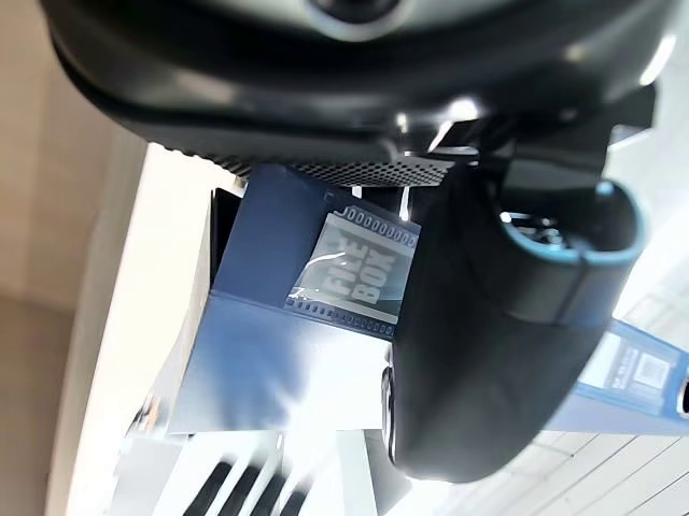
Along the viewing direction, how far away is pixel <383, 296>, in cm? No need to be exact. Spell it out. Nine centimetres.
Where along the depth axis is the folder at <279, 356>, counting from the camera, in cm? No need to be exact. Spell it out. Nine centimetres.
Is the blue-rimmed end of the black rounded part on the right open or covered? open
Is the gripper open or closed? It isn't possible to tell, because no pair of jaws can be clearly seen.
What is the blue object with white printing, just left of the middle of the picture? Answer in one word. Box
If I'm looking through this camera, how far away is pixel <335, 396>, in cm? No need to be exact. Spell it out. Ten centimetres.
